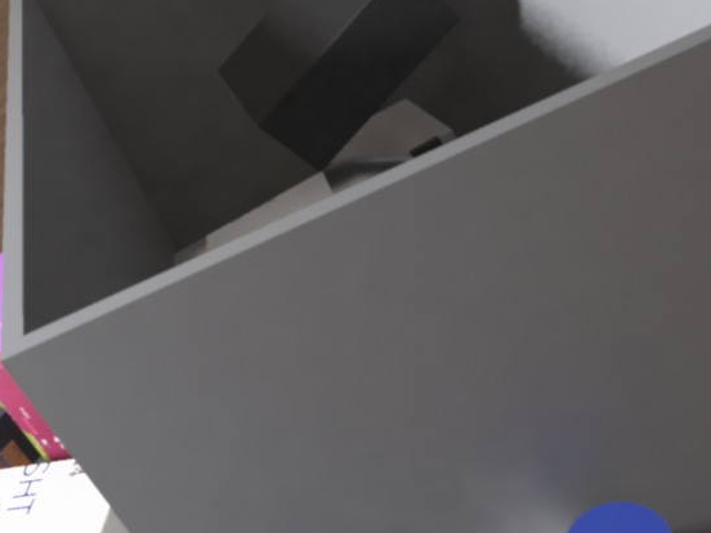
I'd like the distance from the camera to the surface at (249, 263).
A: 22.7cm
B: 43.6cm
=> A: 22.7cm
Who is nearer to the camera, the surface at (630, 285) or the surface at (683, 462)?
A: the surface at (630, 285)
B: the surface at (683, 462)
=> A: the surface at (630, 285)
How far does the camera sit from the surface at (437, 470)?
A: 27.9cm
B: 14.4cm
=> A: 27.9cm
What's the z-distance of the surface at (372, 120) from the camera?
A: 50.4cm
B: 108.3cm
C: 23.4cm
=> A: 50.4cm
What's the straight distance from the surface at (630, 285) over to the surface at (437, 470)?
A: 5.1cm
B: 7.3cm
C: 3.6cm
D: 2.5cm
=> B: 7.3cm
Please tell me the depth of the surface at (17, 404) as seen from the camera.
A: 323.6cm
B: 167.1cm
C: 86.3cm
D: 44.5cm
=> D: 44.5cm
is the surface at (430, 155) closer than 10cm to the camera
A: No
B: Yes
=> A: No
